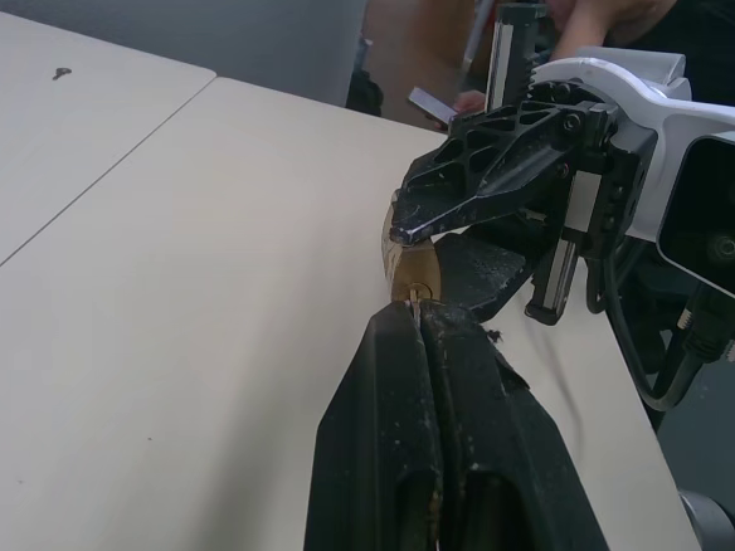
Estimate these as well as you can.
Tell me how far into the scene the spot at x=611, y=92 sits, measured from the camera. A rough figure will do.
I'd say 6 inches.
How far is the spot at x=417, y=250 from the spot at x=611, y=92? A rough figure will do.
The distance is about 4 inches.
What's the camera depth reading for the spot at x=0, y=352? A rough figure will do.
I'd say 9 inches.
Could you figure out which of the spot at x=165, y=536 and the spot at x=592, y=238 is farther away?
The spot at x=165, y=536 is the farther one.
